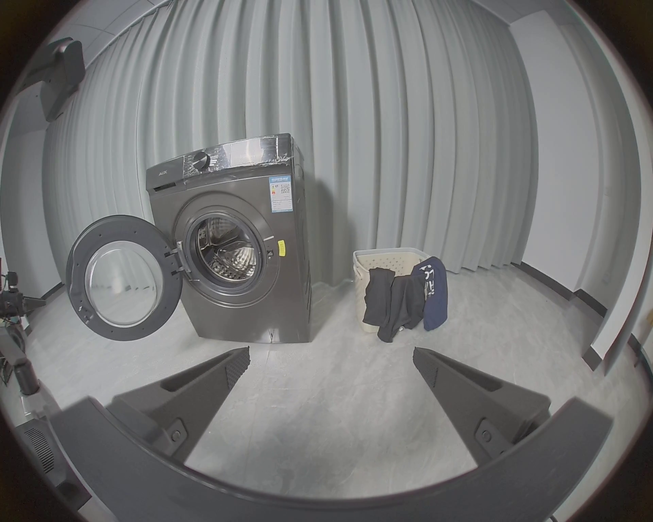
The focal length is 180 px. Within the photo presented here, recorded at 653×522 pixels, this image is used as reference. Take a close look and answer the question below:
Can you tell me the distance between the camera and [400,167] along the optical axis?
94.4 centimetres

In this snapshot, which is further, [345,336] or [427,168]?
[427,168]

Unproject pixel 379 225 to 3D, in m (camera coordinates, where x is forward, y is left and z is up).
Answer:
(1.163, -0.357, 0.239)

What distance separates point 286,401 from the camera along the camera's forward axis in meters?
0.526

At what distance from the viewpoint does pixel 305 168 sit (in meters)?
0.960

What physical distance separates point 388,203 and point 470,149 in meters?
0.789

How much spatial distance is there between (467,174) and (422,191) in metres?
0.445

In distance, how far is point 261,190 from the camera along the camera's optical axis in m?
0.505

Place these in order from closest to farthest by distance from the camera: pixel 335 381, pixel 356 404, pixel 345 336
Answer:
pixel 356 404
pixel 335 381
pixel 345 336

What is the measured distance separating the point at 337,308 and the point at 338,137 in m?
0.997

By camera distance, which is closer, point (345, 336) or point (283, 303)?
point (283, 303)

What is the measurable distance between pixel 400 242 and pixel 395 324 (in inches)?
26.33

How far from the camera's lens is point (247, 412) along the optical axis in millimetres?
472

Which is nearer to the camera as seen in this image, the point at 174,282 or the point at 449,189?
the point at 174,282

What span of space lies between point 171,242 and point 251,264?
410mm

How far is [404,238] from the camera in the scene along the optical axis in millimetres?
1210

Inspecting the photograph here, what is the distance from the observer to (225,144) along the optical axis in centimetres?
44.2

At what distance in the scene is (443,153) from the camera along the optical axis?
0.948m

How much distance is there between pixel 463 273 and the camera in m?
1.347

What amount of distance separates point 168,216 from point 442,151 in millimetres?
1553

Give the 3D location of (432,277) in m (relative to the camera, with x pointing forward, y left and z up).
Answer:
(0.689, -0.449, -0.069)

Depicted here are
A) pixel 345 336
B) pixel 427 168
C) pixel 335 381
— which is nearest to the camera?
pixel 335 381

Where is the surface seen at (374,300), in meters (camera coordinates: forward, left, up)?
(0.664, -0.183, -0.154)
